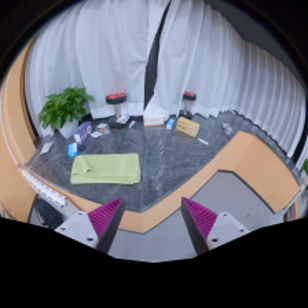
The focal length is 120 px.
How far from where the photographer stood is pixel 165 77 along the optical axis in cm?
77.7

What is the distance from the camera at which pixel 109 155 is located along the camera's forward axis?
2.196 feet

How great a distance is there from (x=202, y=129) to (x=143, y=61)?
0.769 meters

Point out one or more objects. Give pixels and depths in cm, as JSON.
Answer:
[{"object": "dark speckled table", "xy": [165, 158], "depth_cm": 72.0}, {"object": "yellowish box", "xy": [187, 127], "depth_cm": 90.6}, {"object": "light green towel", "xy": [106, 168], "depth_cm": 60.3}, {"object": "green potted plant", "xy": [64, 108], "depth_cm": 57.7}]

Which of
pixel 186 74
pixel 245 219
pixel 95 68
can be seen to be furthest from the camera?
pixel 245 219

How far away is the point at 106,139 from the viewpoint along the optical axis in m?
0.814

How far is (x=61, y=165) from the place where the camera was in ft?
1.957

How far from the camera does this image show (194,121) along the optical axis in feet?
3.709

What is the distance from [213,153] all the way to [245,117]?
5.072 ft

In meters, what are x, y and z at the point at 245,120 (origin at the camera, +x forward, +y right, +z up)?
(1.503, 1.514, 0.551)

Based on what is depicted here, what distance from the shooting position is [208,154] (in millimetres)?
781

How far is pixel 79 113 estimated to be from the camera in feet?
2.349

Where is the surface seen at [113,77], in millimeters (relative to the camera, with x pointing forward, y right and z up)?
(710, -296, 551)

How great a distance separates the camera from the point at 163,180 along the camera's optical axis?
602 mm

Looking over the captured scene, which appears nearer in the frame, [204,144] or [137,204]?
[137,204]

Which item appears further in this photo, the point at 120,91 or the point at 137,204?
the point at 120,91

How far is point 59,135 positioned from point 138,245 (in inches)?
47.61

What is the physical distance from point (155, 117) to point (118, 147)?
1.336 feet
